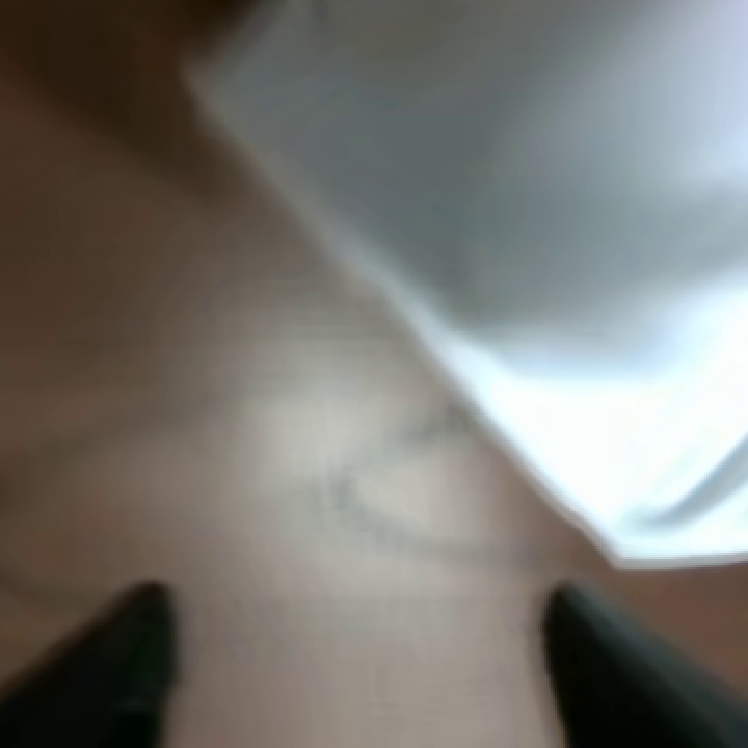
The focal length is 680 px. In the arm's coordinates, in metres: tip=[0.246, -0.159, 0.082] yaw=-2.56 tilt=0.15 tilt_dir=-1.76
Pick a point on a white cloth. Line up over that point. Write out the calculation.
White cloth: at (670, 200)
Spot straight below the gripper: (323, 383)
Offset right in the image: about 0.090 m
Offset up in the image: about 0.049 m
Image right, in the arm's axes = (cos(yaw), sin(yaw)) = (cos(-2.56), sin(-2.56)) = (-0.836, -0.549)
Image up, in the arm's axes = (-sin(yaw), cos(yaw)) = (0.549, -0.836)
Move = offset right * image right + offset up * image up = 0.090 * (-0.836, -0.549) + 0.049 * (0.549, -0.836) = (-0.048, -0.090) m
Goal = tip + move = (0.246, -0.159) + (-0.048, -0.090) = (0.198, -0.249) m
Length of the move = sqrt((-0.048)^2 + (-0.090)^2) = 0.102 m
Lined up before the move (within 0.02 m)? 0.102 >= 0.02, so no
